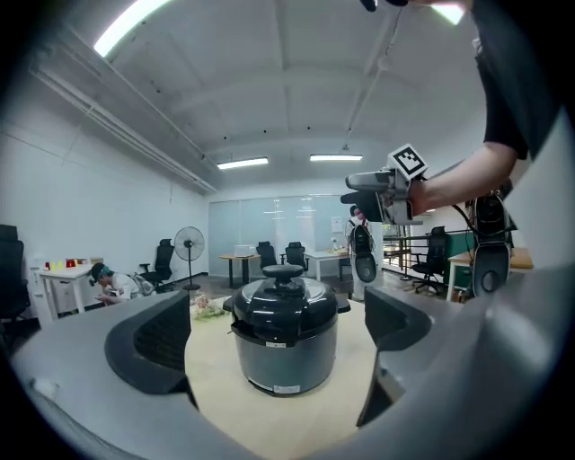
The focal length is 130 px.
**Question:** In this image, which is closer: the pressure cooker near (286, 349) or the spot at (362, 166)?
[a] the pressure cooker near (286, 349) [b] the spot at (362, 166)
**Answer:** [a]

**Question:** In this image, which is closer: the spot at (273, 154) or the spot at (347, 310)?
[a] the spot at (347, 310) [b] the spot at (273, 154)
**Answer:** [a]

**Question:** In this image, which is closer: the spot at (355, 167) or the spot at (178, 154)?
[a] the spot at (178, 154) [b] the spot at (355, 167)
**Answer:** [a]

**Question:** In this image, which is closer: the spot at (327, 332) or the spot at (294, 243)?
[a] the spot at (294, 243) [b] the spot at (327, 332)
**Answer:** [b]

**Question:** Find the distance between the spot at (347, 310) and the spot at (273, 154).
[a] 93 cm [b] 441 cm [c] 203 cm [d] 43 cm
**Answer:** [b]

